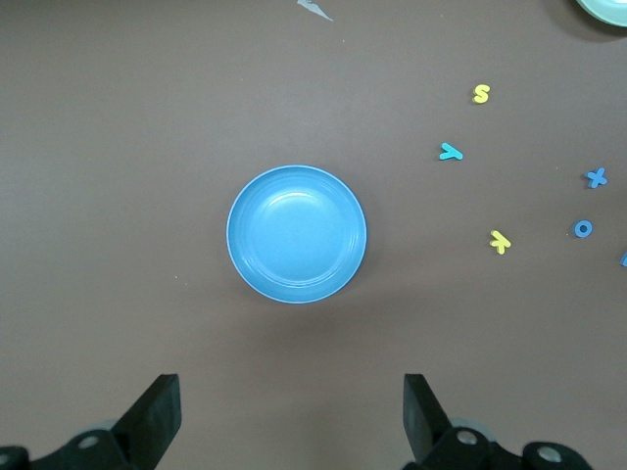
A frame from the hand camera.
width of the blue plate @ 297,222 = 19.6cm.
